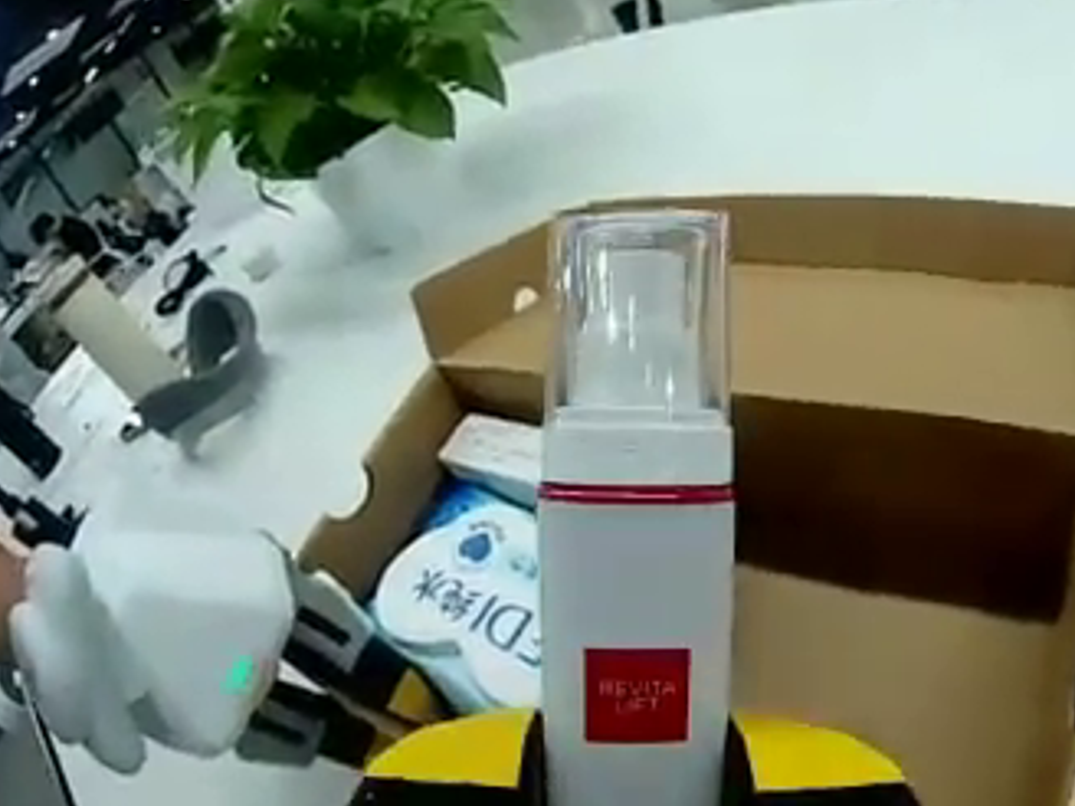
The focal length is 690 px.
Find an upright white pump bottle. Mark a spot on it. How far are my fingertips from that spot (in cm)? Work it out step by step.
Where the fingertips would meet: pixel (671, 690), depth ≈ 12.8 cm
Upright white pump bottle: pixel (634, 558), depth ≈ 9.3 cm
Forward = object depth - fingertip depth = 9.3 - 12.8 = -3.5 cm
Right of the fingertips ≈ -0.9 cm
Down from the fingertips ≈ -3.5 cm
Total distance = √(forward² + right² + down²) = √((-3.5)² + (-0.9)² + (-3.5)²) = 5.0 cm
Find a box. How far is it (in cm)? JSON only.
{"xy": [889, 348], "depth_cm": 25.1}
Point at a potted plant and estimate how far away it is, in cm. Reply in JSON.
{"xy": [332, 50], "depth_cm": 54.2}
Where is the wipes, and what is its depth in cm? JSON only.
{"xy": [463, 591], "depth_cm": 26.2}
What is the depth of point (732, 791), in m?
0.090
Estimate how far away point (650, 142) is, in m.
0.647
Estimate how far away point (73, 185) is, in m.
4.547
